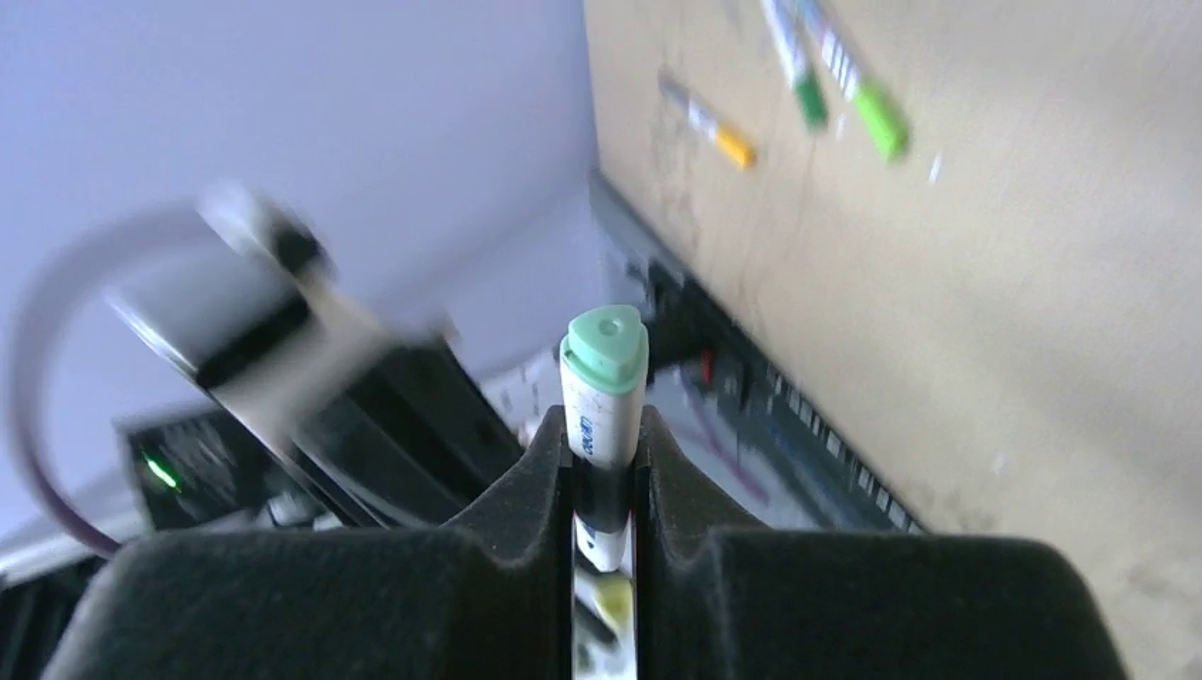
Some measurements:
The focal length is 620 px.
width of the pale green pen cap at (x=603, y=347) (inches) ... 0.5
nearer to lens (the pale green pen cap at (x=603, y=347) / the yellow-ended pen at (x=708, y=123)) ... pale green pen cap
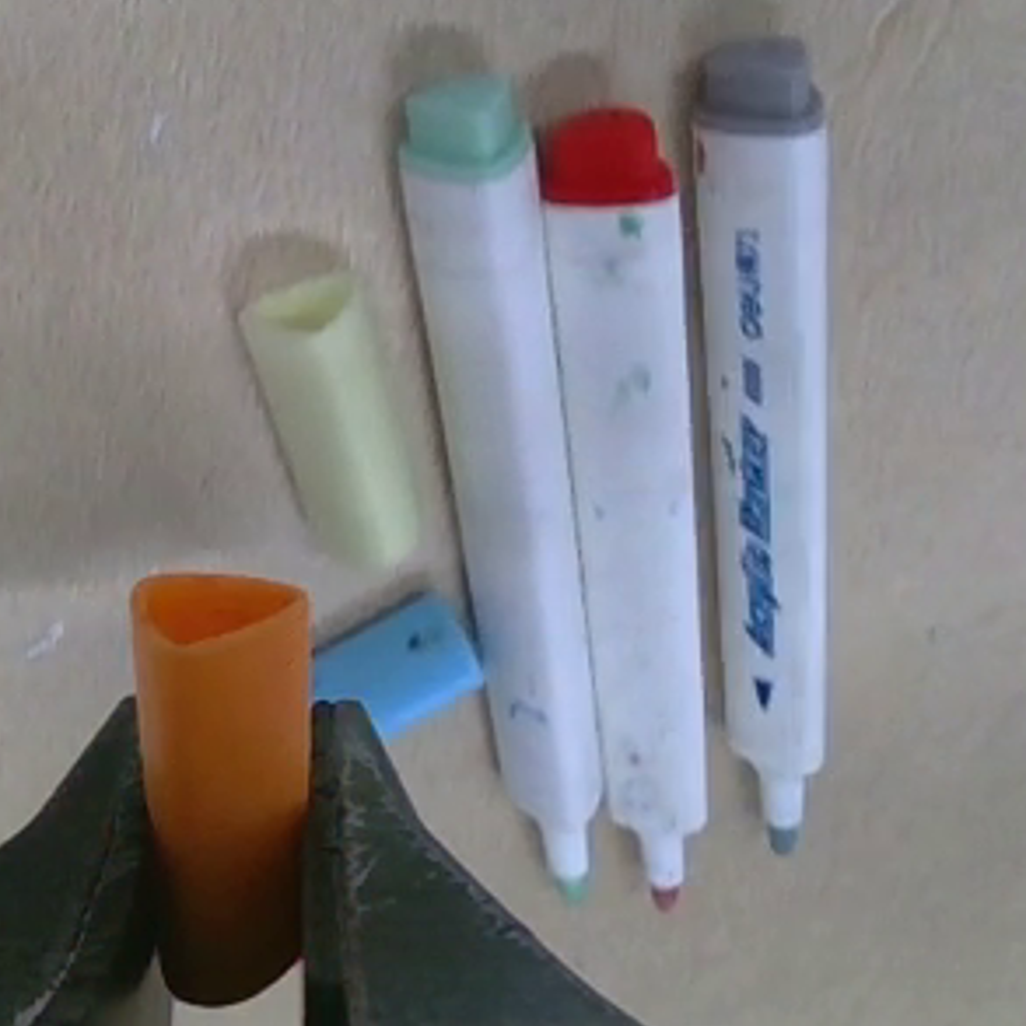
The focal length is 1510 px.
width of the white pen at (x=463, y=159) (inches) ... 0.5
